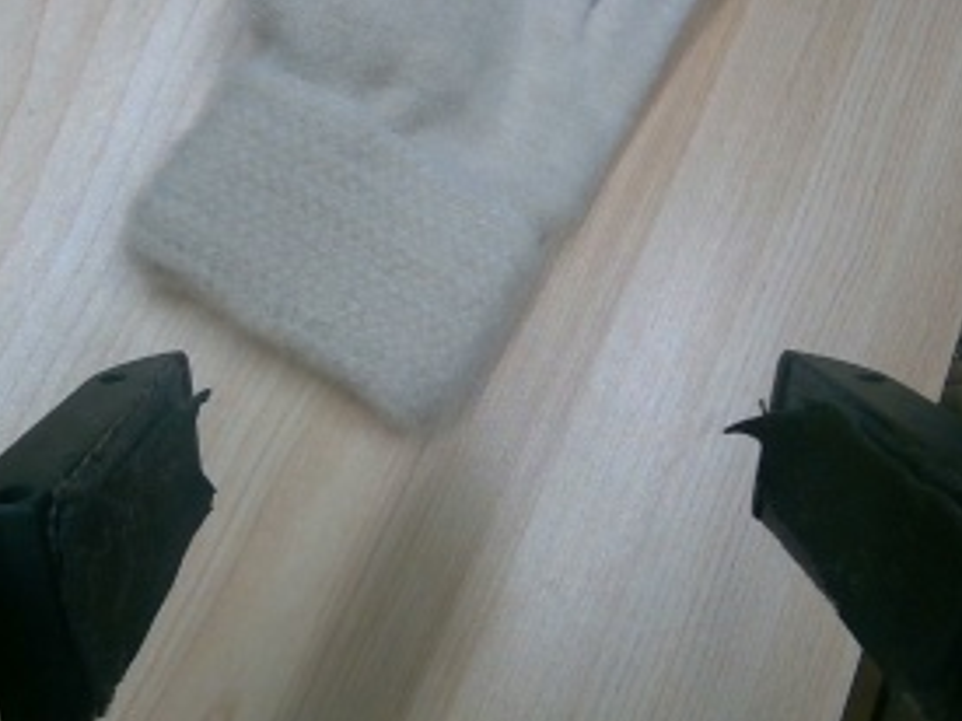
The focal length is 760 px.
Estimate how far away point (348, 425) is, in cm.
16.5
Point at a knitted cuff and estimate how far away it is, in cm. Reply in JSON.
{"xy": [323, 229], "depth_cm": 15.4}
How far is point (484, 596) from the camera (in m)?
0.163
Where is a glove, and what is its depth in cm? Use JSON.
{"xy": [365, 194], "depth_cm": 15.6}
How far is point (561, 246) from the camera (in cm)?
17.8
